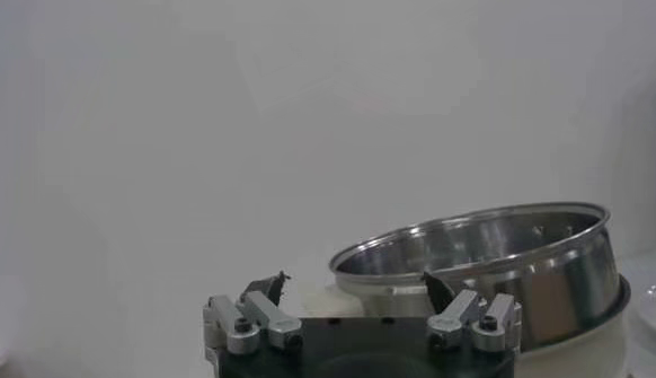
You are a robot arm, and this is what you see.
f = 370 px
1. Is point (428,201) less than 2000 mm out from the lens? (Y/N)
Y.
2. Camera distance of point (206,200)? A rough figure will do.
657 mm.
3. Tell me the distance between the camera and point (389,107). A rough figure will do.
718 mm.
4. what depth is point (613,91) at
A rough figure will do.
844 mm.
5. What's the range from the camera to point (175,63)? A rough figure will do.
632 mm.
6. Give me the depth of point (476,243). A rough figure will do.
495 mm.
